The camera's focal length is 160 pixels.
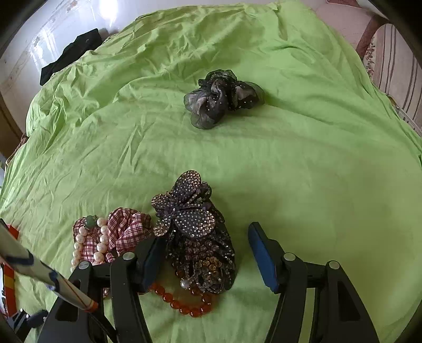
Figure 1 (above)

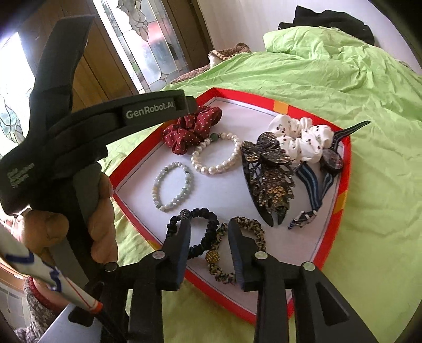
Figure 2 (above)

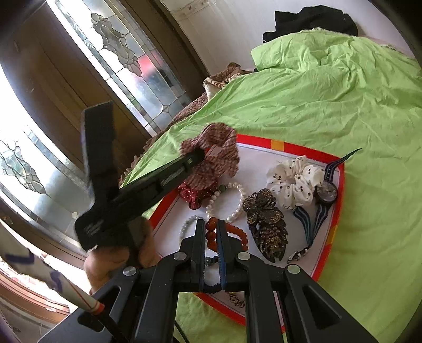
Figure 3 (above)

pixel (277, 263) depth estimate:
17 centimetres.
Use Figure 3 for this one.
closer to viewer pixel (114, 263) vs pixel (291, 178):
Pixel (114, 263).
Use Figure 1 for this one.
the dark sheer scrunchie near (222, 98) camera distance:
17 centimetres.
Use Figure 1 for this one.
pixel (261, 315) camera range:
8 centimetres.
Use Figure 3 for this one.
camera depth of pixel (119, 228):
11 centimetres.
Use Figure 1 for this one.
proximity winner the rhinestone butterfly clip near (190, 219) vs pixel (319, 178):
The rhinestone butterfly clip near (190, 219).
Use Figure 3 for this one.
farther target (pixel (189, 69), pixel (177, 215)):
Pixel (189, 69).
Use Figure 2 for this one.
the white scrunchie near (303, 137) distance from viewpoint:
15 centimetres.
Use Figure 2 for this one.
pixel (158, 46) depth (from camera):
64 centimetres.
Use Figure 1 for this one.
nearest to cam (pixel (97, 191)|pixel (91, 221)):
Pixel (91, 221).
